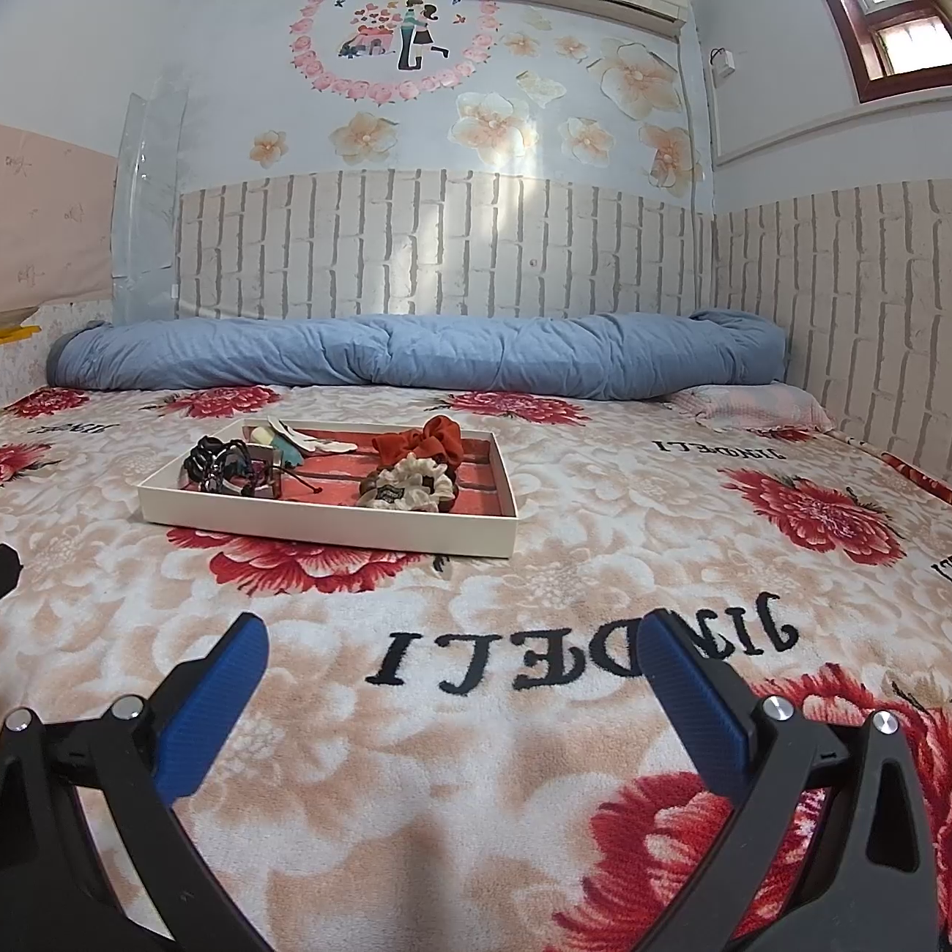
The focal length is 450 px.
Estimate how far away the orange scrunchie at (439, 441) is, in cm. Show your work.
True size ≈ 9.9 cm
Edges: (373, 442), (461, 442)
Size in the image = 461 - 373 = 88 px
Depth = focal length × true size / size in the image = 450 × 9.9 / 88 = 50.6 cm
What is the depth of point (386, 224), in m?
1.20
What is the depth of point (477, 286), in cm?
128.5
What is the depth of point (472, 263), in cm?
125.8
